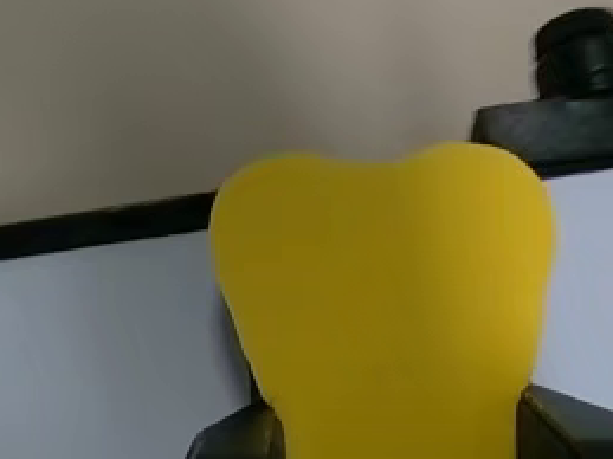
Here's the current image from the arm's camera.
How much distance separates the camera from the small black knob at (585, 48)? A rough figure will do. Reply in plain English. About 118 mm from the camera.
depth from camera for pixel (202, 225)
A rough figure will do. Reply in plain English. I'd say 113 mm.
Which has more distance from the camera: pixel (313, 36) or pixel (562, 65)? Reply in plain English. Farther: pixel (313, 36)
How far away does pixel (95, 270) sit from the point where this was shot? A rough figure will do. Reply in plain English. The depth is 110 mm.
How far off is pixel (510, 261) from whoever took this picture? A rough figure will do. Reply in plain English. About 99 mm.
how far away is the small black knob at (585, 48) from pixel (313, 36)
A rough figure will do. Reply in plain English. 56 mm
